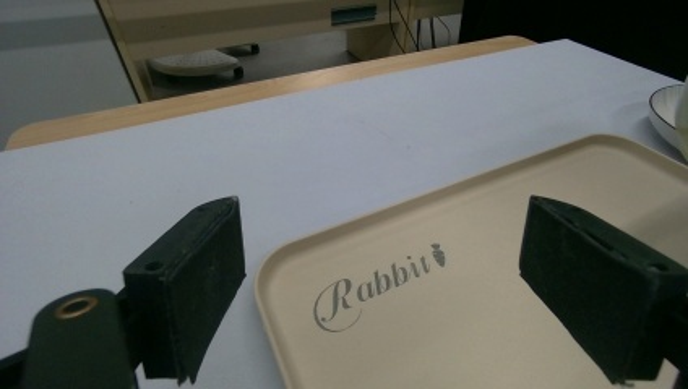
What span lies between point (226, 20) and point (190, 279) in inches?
56.00

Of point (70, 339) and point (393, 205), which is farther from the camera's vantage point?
point (393, 205)

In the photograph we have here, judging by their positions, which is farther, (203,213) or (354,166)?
(354,166)

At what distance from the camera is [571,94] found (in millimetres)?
436

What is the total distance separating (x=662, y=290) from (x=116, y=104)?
1.459 meters

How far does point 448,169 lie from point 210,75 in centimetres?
178.4

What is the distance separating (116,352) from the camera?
0.164ft

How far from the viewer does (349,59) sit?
1.970 metres

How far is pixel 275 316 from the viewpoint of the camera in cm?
21.2

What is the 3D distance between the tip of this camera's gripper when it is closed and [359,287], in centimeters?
12.6

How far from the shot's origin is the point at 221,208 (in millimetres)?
90

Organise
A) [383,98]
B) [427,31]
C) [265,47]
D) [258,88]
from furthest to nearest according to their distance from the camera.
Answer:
[265,47] → [427,31] → [258,88] → [383,98]

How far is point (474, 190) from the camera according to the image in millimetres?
297

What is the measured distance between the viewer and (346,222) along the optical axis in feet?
0.841

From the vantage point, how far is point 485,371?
0.621 feet

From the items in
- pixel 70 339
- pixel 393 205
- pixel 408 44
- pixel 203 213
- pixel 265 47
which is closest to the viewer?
pixel 70 339

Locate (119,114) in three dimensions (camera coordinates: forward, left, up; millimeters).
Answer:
(429, 276, 99)

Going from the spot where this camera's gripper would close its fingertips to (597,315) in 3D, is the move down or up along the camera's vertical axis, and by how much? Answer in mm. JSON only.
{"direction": "down", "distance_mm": 18}

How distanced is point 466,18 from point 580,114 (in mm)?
1232

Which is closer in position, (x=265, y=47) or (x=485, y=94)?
(x=485, y=94)

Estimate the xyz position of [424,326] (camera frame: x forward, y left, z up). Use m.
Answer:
(0.208, -0.047, -0.078)

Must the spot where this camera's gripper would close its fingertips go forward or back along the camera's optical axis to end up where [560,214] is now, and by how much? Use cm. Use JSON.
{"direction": "back", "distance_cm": 3.0}

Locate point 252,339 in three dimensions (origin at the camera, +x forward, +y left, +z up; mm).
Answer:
(203, 53, -84)

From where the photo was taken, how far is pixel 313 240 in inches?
9.77

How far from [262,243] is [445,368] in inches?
5.71

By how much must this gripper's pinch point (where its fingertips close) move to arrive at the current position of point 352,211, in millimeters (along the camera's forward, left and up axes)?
(168, 3, -6)

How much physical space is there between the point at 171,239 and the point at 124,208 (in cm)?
25.3
